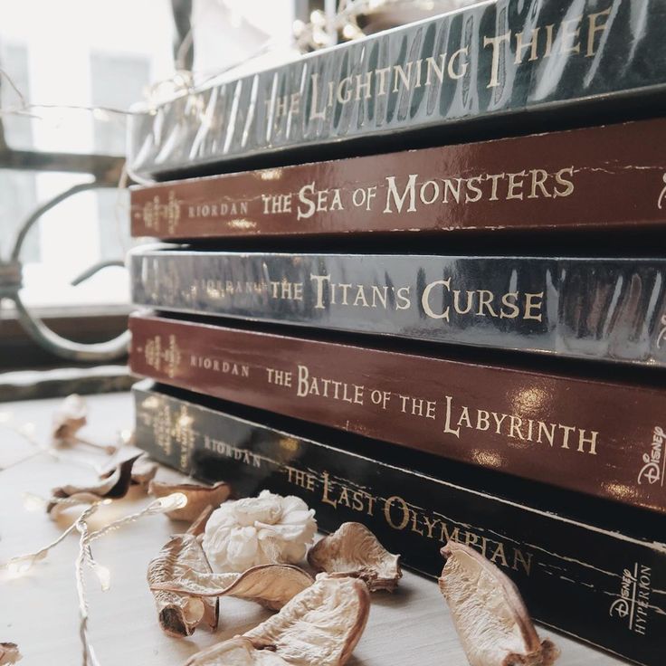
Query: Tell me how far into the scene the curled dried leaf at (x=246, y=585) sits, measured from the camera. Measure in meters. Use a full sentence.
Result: The range from the camera to the curled dried leaf at (x=246, y=585) is 0.251 meters.
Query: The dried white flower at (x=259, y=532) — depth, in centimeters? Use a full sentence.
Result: The distance from the camera to the dried white flower at (x=259, y=532) is 27.5 centimeters.
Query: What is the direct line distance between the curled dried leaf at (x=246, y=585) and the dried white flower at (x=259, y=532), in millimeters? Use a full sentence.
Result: The curled dried leaf at (x=246, y=585) and the dried white flower at (x=259, y=532) sit about 25 millimeters from each other.
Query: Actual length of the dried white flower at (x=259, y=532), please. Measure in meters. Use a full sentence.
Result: The object referred to as the dried white flower at (x=259, y=532) is roughly 0.031 meters long.
